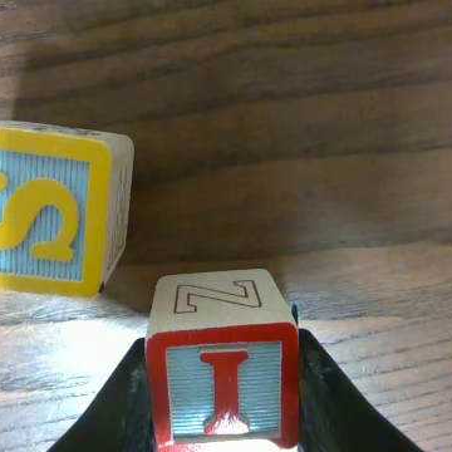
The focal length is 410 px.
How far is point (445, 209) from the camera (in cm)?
10.8
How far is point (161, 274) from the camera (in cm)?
10.8
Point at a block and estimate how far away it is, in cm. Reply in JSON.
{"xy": [34, 177], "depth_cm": 7.1}
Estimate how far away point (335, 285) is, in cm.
11.1
